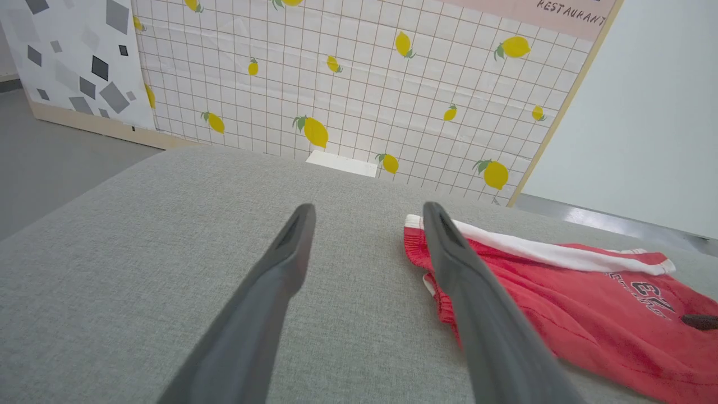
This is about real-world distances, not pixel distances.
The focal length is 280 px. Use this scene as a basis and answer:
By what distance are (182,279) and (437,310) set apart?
19.0 cm

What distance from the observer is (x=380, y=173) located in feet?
3.010

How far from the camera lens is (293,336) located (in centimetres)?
17.4

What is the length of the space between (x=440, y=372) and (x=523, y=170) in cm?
83.9

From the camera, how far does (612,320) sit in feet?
0.664

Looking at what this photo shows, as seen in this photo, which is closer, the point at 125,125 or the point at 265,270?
the point at 265,270

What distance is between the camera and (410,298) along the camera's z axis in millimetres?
213

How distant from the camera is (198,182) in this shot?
0.306 metres

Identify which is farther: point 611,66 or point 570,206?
point 570,206

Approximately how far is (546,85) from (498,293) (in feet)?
2.817

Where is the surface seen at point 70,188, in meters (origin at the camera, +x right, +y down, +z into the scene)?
(-0.839, -0.009, 0.767)

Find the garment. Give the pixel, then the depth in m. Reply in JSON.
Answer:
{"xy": [561, 303], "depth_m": 0.192}

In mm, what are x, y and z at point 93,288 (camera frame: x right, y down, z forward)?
(-183, 67, 182)

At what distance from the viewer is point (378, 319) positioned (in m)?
0.194

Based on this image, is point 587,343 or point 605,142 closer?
point 587,343

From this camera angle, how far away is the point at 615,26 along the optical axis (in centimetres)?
75.4

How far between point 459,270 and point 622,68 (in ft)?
3.798

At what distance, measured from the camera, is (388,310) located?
201 mm

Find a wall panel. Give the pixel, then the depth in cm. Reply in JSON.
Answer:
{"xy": [365, 83], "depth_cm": 77.7}
